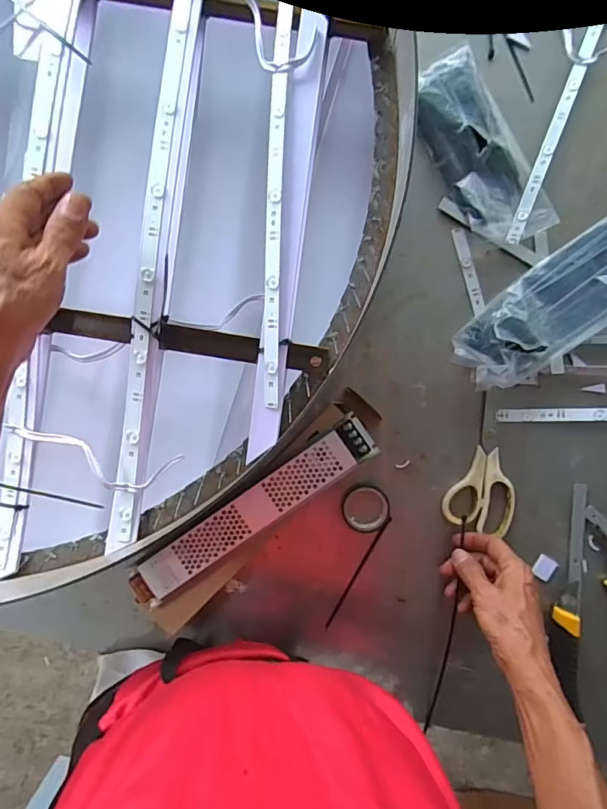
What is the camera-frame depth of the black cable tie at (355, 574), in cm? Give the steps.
Edges: (389, 517), (325, 628)
Physical size parallel to the image plane ~ 14.8 cm
Apparent size = sqrt((389 - 325)**2 + (628 - 517)**2) = 128 px
Focal length ~ 490 px
Distance from the camera = focal length * physical size / apparent size = 490 * 14.8 / 128 = 56.7 cm
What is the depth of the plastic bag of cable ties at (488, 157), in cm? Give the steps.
Edges: (432, 63), (524, 238)
Physical size parallel to the image plane ~ 21.6 cm
Apparent size = sqrt((524 - 432)**2 + (238 - 63)**2) = 198 px
Distance from the camera = focal length * physical size / apparent size = 490 * 21.6 / 198 = 53.5 cm
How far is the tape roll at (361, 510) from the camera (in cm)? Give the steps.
Edges: (365, 483), (365, 533)
Physical size parallel to the image plane ~ 5.6 cm
Apparent size = 533 - 483 = 50 px
Distance from the camera = focal length * physical size / apparent size = 490 * 5.6 / 50 = 54.9 cm
